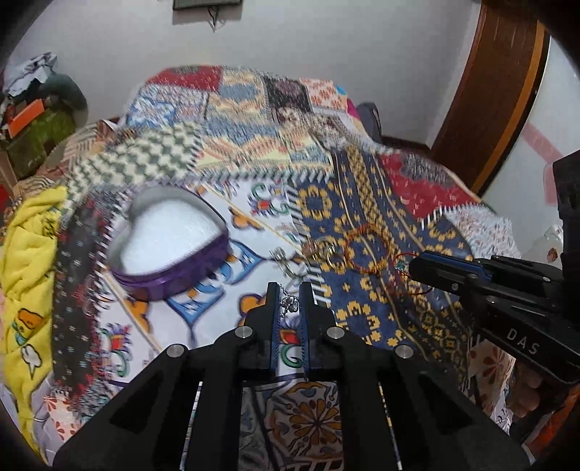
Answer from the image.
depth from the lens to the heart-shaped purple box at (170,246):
6.0 in
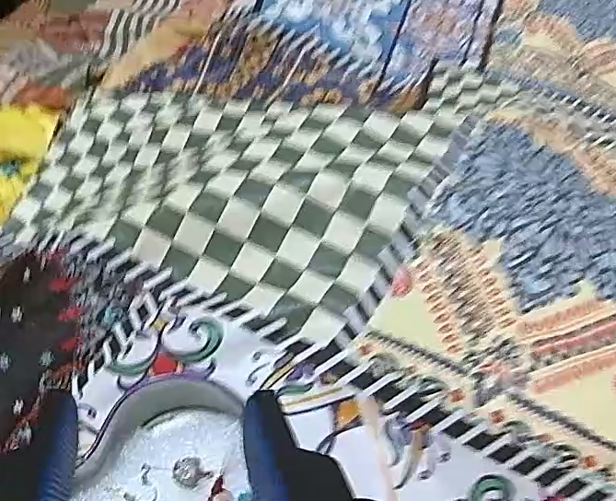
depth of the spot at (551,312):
8.3 in
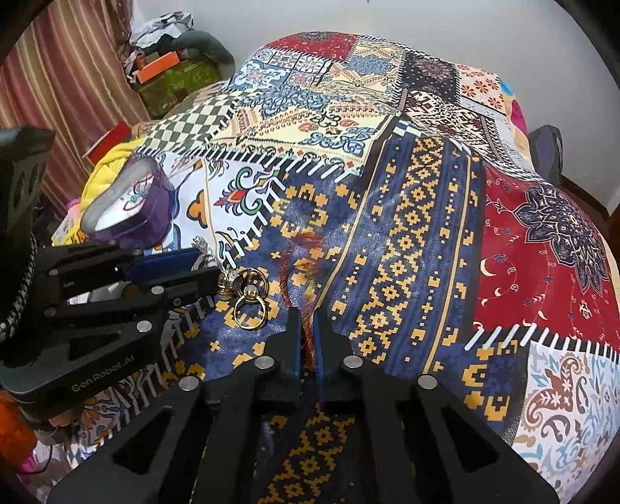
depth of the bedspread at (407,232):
5.7 in
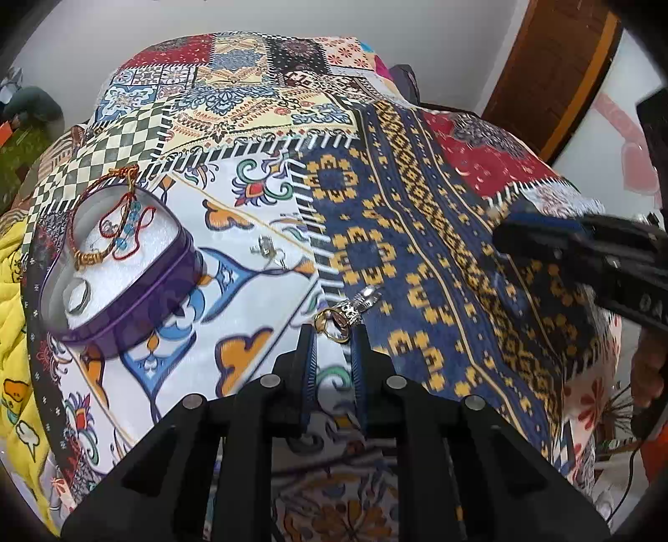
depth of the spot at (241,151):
6.7 in
